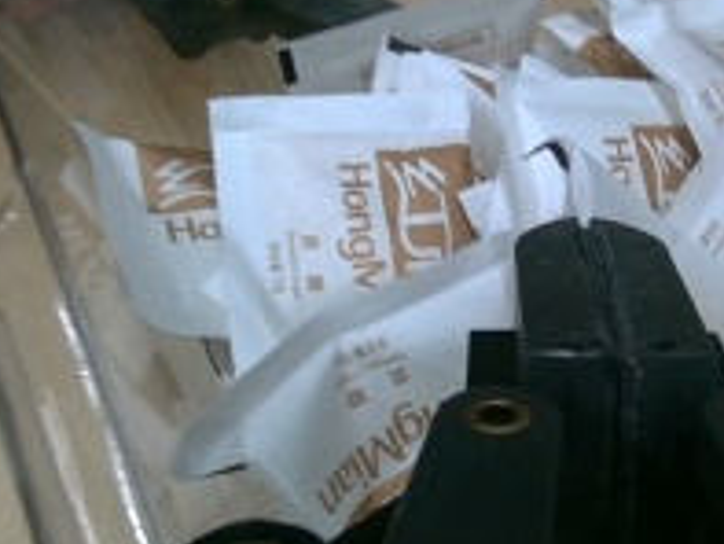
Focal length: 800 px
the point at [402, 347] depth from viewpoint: 128 mm
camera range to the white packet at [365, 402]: 129 mm
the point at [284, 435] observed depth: 119 mm
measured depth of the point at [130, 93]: 171 mm
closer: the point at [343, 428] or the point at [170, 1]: the point at [343, 428]
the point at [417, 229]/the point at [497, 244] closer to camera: the point at [497, 244]
